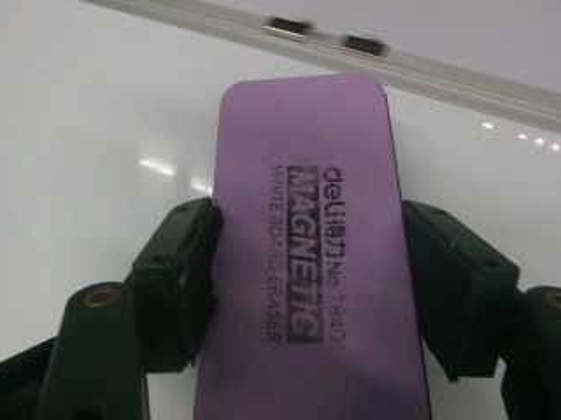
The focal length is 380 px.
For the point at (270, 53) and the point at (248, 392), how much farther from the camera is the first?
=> 8.6cm
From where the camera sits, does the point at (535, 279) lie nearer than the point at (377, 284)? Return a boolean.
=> False
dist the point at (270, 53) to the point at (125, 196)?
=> 8.4cm
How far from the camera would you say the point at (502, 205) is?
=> 13.1cm
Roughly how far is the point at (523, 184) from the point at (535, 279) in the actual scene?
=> 3.3cm
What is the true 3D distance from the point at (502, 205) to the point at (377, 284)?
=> 7.6cm
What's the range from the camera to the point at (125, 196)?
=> 13.5cm
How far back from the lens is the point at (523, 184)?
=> 13.4cm
